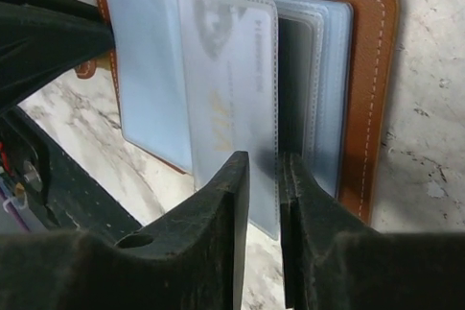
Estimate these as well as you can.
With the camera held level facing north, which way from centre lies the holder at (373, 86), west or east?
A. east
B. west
A
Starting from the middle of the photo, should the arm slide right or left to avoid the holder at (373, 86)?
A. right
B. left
B
